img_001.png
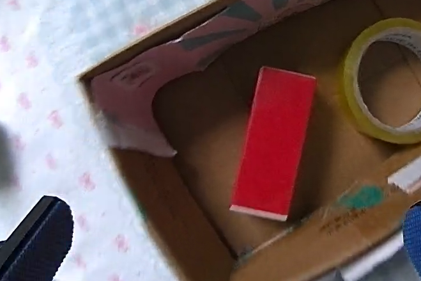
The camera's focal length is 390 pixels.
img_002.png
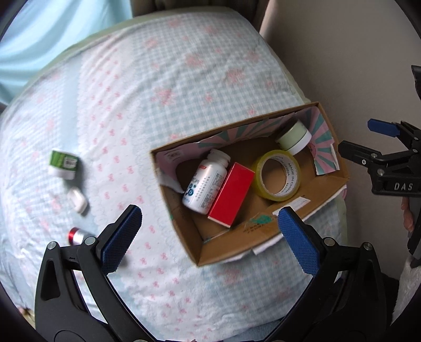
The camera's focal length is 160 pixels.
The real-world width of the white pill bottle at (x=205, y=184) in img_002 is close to 48 millimetres.
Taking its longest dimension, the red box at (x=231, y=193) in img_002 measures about 104 millimetres.
